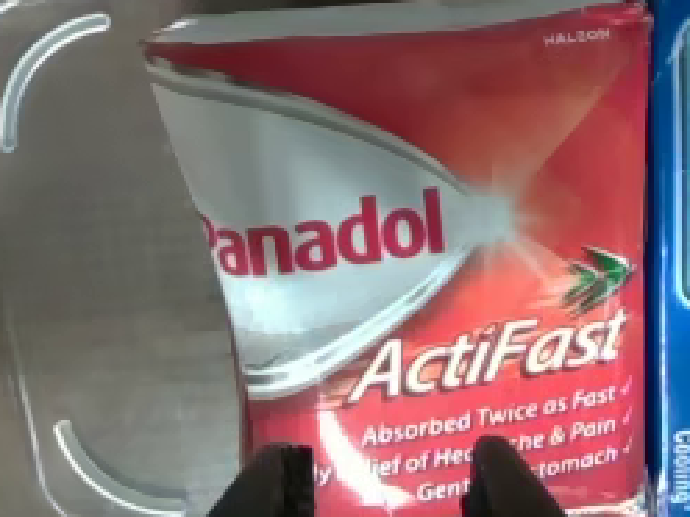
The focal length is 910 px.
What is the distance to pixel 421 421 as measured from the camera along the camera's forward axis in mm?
134

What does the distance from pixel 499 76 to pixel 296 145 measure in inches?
1.14

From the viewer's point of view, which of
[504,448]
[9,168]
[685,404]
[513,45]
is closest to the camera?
[504,448]

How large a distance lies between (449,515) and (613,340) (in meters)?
0.037

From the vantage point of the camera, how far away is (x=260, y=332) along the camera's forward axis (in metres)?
0.129

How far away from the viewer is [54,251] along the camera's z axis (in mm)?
172

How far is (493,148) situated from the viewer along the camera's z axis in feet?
0.398

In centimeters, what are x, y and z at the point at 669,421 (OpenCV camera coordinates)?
(5.1, 2.5, 14.5)

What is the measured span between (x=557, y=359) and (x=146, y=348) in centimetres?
8.4

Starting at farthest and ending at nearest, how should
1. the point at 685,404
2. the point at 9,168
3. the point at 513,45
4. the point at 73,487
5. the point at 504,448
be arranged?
the point at 73,487 → the point at 9,168 → the point at 685,404 → the point at 513,45 → the point at 504,448

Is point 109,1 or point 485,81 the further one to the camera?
point 109,1

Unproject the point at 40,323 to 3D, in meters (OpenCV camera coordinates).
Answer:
(-0.059, 0.012, 0.177)

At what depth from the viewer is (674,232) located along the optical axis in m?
0.133

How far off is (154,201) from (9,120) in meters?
0.030

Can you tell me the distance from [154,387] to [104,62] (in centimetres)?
6.4

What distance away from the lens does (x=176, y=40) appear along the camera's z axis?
0.123 m

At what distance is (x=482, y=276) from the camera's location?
0.127 m

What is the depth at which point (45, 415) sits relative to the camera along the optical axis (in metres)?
0.184

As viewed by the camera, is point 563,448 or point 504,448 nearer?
point 504,448

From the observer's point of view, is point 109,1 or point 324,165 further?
point 109,1

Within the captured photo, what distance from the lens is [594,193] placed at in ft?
0.406

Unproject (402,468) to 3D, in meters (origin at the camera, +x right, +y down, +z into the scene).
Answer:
(0.008, 0.031, 0.137)
